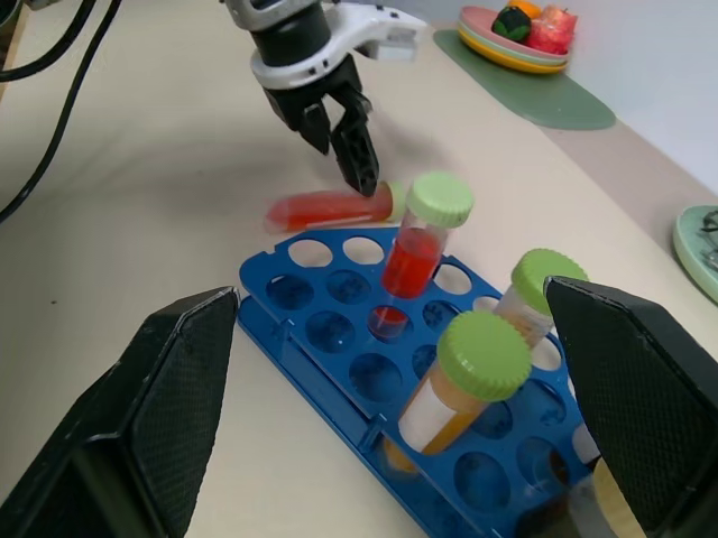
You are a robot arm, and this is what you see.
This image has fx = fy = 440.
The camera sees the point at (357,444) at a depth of 240 millimeters.
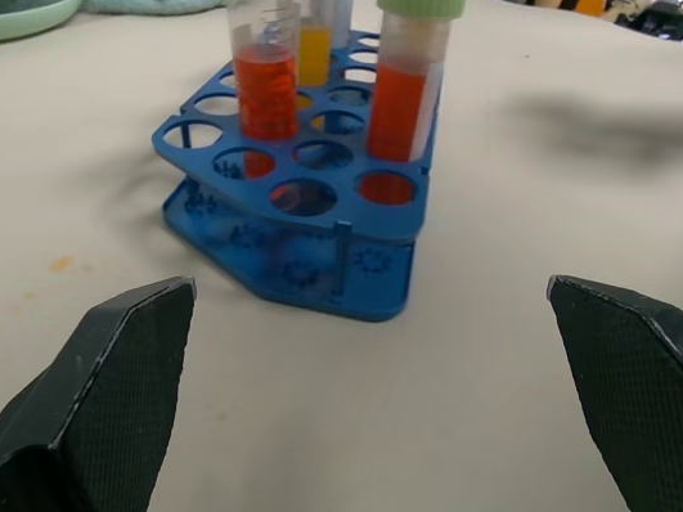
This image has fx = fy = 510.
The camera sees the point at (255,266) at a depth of 229 millimeters.
